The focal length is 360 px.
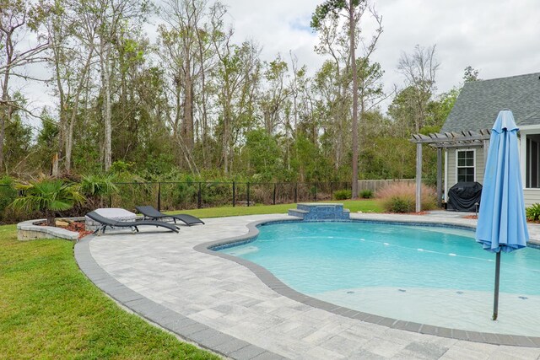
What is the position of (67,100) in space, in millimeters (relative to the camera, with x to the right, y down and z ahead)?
(-12754, -4985, 22703)

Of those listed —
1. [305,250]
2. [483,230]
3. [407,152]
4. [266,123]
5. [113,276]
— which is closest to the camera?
[483,230]

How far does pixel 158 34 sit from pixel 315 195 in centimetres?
1507

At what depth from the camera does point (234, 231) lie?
902 centimetres

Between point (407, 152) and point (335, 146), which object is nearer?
point (407, 152)

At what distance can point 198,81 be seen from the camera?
26.3 meters

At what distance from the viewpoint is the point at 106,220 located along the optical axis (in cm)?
799

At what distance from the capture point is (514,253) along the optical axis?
295 inches

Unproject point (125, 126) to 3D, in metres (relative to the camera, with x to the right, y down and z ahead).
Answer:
(-10.19, -3.74, 25.44)

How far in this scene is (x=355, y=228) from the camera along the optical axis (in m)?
11.0

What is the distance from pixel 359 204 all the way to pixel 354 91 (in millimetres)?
7057

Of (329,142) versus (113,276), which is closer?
(113,276)

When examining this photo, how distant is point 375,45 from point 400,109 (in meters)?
9.65

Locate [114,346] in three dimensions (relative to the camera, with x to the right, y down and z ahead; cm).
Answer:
(-115, 124, 267)

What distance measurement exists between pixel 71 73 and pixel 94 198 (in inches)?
553

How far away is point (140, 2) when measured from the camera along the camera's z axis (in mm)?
20125

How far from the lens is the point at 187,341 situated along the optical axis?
2.74 meters

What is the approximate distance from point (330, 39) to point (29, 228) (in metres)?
24.6

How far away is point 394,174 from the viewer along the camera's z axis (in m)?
25.8

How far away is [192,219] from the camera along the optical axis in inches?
392

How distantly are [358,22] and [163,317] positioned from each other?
2552 cm

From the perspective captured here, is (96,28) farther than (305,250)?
Yes

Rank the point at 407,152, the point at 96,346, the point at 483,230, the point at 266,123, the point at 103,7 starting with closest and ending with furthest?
the point at 96,346
the point at 483,230
the point at 103,7
the point at 407,152
the point at 266,123
